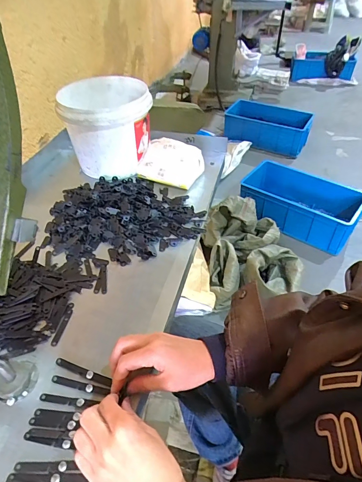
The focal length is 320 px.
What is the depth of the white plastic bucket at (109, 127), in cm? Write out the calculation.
Opposite edges: (107, 75), (107, 178)
Physical span ≈ 21.9 cm
Span in the image = 178 - 75 = 103 px
Depth = focal length * physical span / span in the image = 320 * 21.9 / 103 = 68.0 cm
